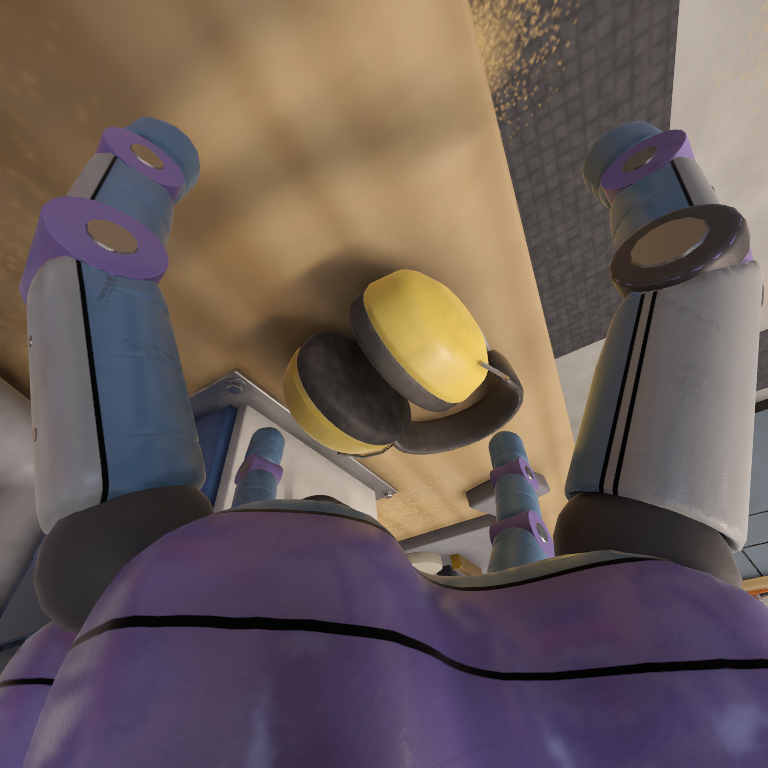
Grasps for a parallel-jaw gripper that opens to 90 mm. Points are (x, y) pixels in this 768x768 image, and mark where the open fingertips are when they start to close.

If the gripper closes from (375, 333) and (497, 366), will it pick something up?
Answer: No

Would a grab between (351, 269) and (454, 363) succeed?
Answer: No

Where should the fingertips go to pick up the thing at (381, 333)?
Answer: [[365, 375], [499, 290]]

